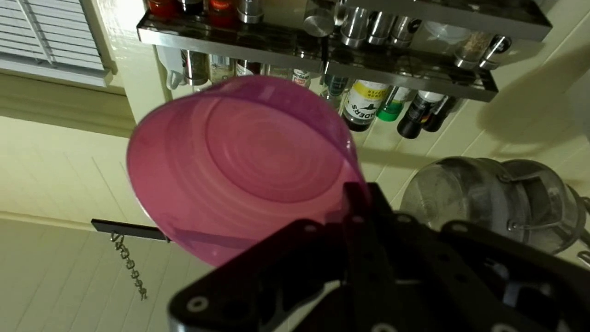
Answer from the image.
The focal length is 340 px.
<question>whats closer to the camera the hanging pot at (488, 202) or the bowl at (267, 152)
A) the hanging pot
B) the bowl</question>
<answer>B</answer>
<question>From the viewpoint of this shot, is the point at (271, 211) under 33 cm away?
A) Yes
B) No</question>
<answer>A</answer>
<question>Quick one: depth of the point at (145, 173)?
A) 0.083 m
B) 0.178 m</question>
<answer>B</answer>
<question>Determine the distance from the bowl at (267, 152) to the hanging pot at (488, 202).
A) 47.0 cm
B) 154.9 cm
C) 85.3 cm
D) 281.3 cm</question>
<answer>A</answer>
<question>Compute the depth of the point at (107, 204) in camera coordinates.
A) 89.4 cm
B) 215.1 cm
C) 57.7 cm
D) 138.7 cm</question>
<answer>D</answer>
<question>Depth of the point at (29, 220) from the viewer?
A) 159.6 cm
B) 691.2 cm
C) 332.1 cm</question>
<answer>A</answer>
